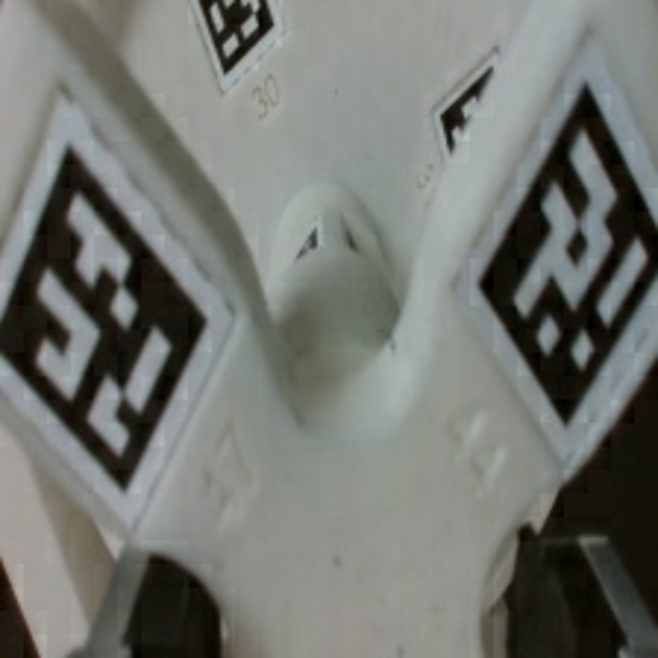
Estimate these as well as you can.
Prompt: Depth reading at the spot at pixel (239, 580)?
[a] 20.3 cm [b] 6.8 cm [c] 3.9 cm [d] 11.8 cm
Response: [b] 6.8 cm

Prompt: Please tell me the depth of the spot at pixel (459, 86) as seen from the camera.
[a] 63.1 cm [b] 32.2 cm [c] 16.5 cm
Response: [c] 16.5 cm

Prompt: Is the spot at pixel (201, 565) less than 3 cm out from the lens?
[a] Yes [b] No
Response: [b] No

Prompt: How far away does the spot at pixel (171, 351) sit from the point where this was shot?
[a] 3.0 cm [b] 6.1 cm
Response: [b] 6.1 cm

